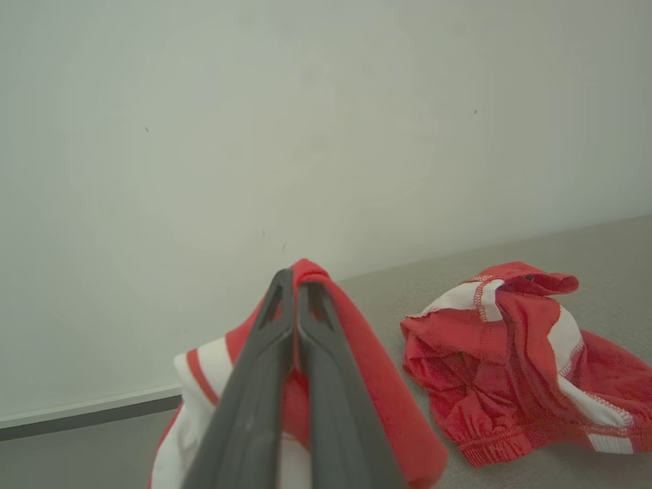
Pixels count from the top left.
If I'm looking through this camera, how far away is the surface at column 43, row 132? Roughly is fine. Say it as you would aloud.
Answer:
Nineteen inches
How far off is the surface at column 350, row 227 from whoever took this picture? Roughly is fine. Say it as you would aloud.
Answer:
Twenty-five inches
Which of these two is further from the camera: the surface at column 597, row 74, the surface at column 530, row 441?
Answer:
The surface at column 597, row 74
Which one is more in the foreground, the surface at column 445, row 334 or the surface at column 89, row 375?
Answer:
The surface at column 445, row 334
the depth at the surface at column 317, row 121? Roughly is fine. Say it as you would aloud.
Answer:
Twenty-two inches
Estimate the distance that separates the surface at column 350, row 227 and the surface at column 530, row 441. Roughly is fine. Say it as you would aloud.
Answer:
Eighteen inches
